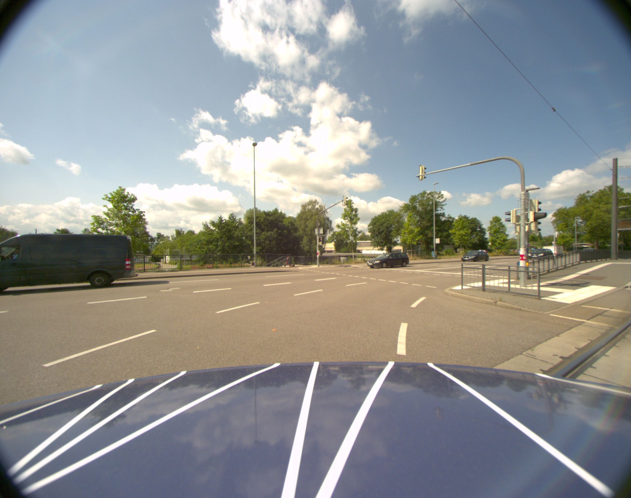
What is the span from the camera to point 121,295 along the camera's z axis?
9273 millimetres

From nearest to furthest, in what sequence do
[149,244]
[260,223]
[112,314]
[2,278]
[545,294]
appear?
[112,314] < [545,294] < [2,278] < [149,244] < [260,223]

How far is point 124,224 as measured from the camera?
18294mm

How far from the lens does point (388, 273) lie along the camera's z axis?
55.3ft

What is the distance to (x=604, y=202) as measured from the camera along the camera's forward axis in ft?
202

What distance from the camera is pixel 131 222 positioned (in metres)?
18.7

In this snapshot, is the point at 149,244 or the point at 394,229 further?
the point at 394,229

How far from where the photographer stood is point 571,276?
11.7 metres

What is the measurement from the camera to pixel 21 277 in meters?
9.43

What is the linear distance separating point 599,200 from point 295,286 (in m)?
95.9

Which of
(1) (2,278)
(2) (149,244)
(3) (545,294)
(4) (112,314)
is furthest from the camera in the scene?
(2) (149,244)

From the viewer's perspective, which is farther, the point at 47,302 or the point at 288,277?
the point at 288,277

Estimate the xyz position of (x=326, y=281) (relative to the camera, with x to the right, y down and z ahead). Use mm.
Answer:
(571, 1717, 12706)

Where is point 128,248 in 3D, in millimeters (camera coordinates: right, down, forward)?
(-9726, -165, 11475)

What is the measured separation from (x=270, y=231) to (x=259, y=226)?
121 inches

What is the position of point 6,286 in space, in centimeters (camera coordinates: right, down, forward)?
(-1287, 147, 920)

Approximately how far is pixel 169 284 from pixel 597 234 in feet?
315

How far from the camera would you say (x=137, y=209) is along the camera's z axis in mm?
18381

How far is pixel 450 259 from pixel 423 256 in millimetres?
3596

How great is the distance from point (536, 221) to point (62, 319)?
51.1 ft

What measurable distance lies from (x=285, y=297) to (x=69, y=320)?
586 cm

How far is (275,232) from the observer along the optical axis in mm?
48455

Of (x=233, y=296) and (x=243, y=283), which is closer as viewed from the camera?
(x=233, y=296)
